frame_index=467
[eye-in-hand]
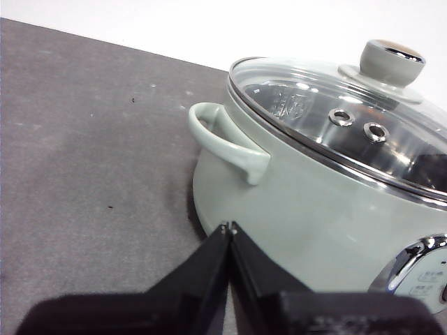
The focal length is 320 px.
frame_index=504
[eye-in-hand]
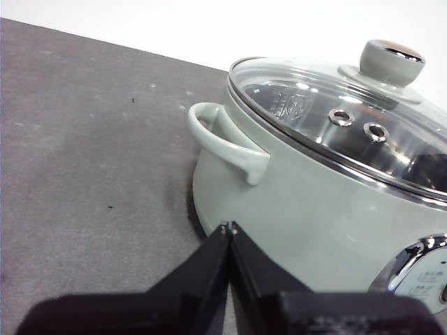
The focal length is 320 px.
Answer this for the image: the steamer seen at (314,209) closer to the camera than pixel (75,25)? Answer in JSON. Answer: {"value": true}
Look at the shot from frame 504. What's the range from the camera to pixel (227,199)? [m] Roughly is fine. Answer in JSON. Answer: {"value_m": 0.25}
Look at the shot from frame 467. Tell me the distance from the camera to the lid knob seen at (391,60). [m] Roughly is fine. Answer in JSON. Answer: {"value_m": 0.23}
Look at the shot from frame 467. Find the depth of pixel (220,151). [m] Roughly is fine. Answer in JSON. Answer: {"value_m": 0.21}
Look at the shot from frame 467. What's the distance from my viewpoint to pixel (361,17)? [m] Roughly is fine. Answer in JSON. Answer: {"value_m": 0.73}
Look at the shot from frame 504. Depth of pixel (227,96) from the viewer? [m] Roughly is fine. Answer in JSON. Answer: {"value_m": 0.25}
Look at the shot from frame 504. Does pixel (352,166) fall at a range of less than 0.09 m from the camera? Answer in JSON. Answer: {"value": false}
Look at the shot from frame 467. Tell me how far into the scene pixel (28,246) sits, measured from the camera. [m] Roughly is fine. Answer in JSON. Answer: {"value_m": 0.24}
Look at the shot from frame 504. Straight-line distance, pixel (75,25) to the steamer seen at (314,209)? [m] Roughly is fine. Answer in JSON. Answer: {"value_m": 0.67}
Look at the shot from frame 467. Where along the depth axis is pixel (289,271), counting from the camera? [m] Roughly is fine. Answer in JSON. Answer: {"value_m": 0.22}
